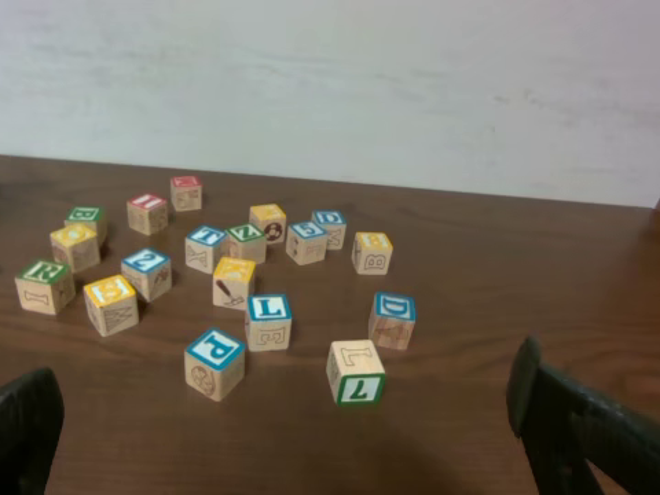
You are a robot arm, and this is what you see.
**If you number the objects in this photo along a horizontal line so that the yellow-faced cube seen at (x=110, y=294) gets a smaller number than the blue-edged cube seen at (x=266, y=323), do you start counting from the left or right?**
left

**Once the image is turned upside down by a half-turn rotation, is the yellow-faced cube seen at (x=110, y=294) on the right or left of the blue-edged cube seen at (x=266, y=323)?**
right

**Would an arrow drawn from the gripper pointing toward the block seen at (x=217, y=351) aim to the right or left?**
left

